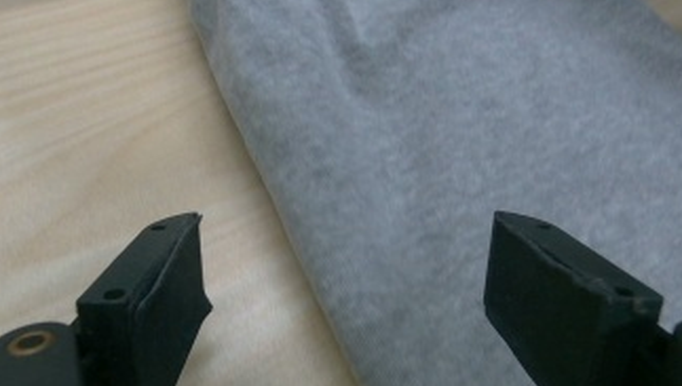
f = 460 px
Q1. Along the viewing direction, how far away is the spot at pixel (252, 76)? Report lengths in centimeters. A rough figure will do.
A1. About 14 centimeters.

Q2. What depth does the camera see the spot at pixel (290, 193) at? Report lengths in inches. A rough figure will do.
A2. About 4 inches.

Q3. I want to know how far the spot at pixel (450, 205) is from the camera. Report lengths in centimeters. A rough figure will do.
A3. About 13 centimeters.

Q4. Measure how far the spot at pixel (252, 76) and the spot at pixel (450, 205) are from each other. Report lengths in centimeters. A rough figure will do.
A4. About 7 centimeters.

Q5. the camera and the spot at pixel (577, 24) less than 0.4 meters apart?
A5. Yes.

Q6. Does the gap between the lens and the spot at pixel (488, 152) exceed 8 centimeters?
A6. Yes.

